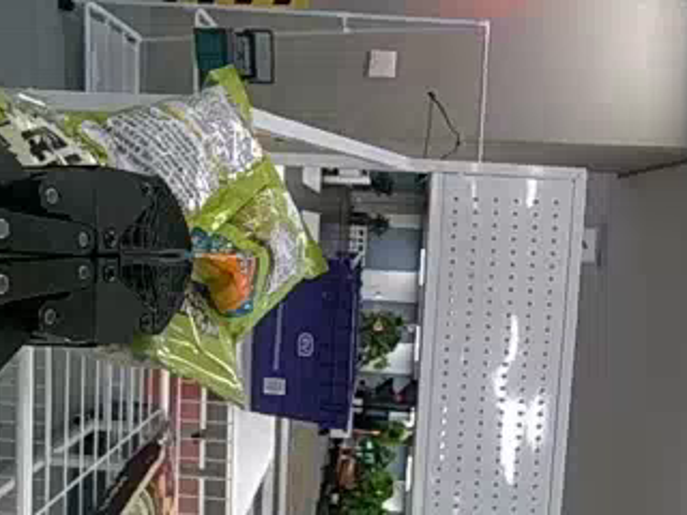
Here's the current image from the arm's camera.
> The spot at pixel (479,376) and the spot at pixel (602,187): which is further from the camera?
the spot at pixel (602,187)
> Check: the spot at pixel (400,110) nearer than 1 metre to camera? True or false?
false
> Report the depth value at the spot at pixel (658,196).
about 2.49 metres
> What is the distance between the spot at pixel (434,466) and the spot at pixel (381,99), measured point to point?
about 1.92 metres
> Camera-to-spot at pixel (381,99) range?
about 2.23 metres
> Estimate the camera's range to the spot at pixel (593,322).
about 3.18 metres
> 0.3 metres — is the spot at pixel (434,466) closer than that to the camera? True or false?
false
